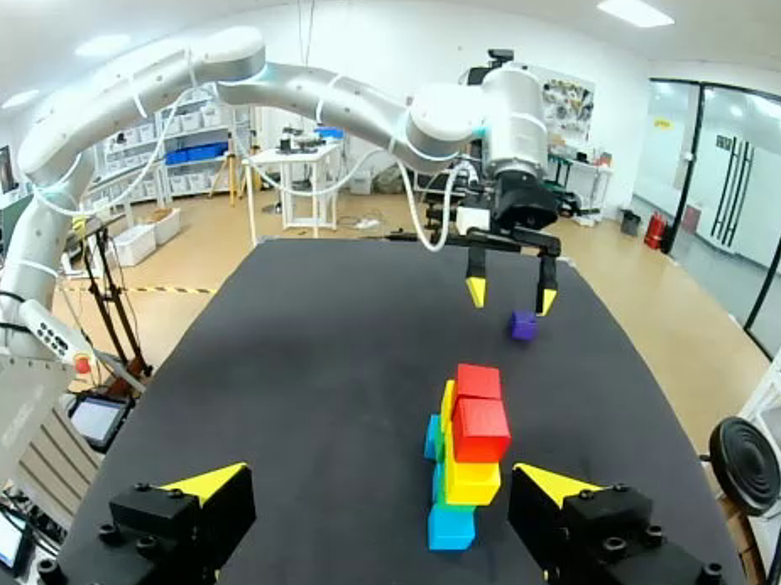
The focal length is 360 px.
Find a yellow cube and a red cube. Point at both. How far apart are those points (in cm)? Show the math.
Yellow cube: pixel (472, 484), depth ~ 20.8 cm
Red cube: pixel (479, 423), depth ~ 20.7 cm
Difference in the image plane ~ 4.0 cm
Depth difference = 20.8 - 20.7 = 0.1 cm
Total distance = sqrt(difference in the image plane**2 + depth difference**2) = sqrt(4.0**2 + 0.1**2) = 4.0 cm
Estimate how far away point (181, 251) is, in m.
2.501
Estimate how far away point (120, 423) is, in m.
0.738
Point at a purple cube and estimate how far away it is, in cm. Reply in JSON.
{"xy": [524, 322], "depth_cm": 46.7}
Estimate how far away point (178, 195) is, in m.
3.843
